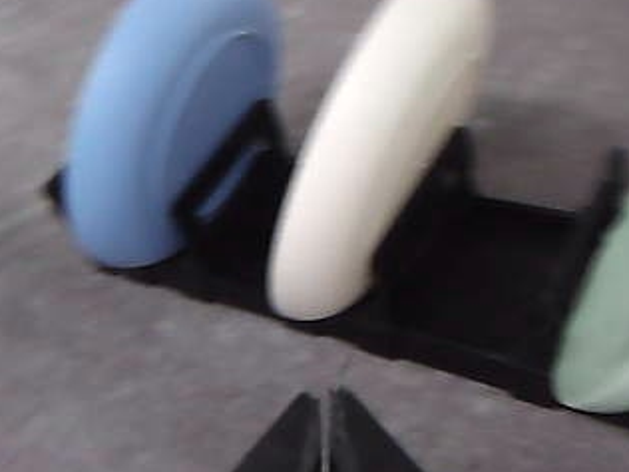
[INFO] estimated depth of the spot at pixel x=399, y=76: 370 mm
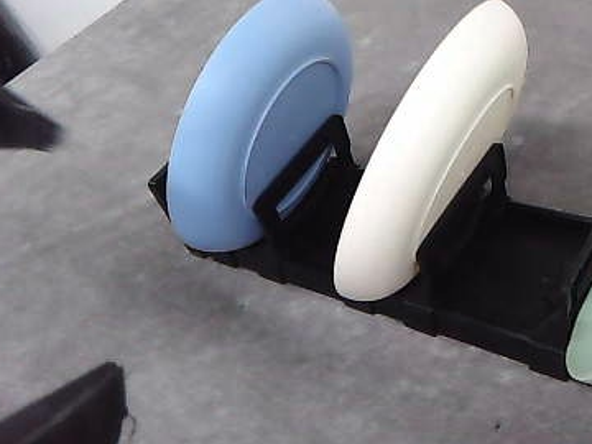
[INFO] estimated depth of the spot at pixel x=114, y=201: 706 mm
